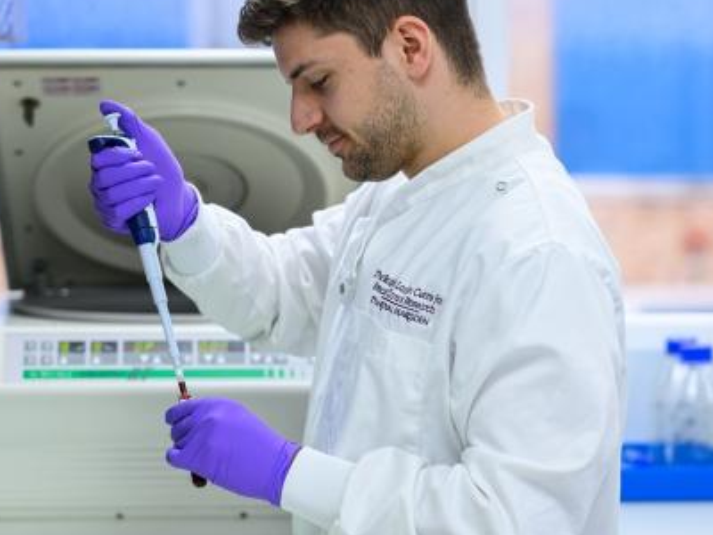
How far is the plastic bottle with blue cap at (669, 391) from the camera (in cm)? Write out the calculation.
Endpoints: (681, 336), (656, 441)
Actual size ≈ 20.0 cm
Apparent size = √((681 − 656)² + (441 − 336)²) = 108 px
Focal length ≈ 1360 px
Depth = focal length × actual size / apparent size = 1360 × 20.0 / 108 = 251.9 cm
